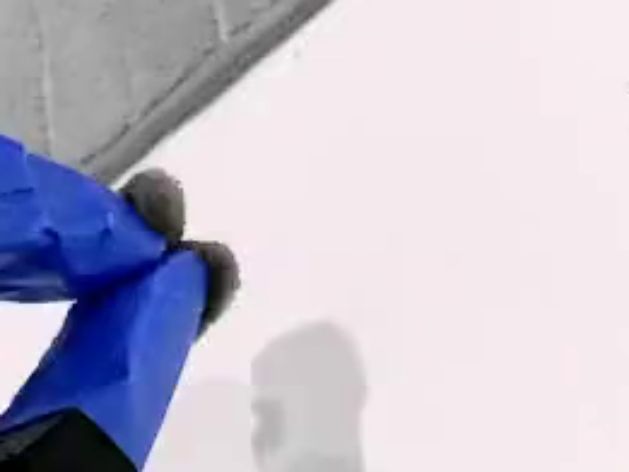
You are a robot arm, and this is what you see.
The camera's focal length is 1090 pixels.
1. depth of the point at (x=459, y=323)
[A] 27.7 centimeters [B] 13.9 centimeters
[B]
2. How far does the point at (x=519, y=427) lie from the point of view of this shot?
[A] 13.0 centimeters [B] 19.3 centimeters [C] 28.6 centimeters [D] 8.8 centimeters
[A]
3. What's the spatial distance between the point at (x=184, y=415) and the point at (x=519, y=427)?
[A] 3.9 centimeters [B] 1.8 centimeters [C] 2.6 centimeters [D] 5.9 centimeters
[D]
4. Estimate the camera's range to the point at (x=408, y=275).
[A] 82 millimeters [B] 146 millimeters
[B]
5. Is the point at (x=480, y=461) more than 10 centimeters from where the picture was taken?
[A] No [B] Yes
[B]
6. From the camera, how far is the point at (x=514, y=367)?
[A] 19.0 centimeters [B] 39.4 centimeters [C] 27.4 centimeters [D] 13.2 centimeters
[D]
